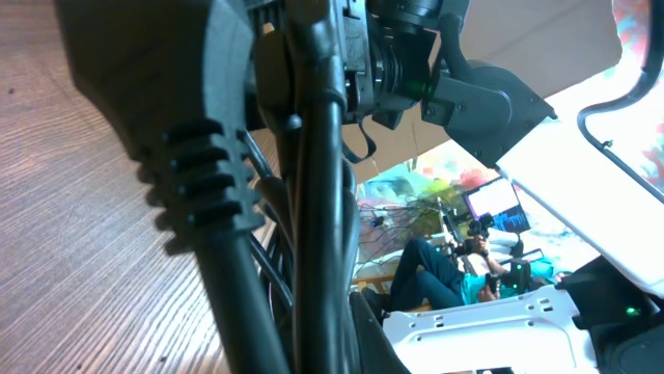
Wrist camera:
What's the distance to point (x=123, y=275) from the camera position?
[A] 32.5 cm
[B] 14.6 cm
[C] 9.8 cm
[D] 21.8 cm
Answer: A
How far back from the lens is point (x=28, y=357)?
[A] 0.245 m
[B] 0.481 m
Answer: A
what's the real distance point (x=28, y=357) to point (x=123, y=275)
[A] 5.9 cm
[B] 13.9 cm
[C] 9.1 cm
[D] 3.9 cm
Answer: C
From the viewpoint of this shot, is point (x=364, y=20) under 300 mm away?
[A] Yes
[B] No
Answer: A
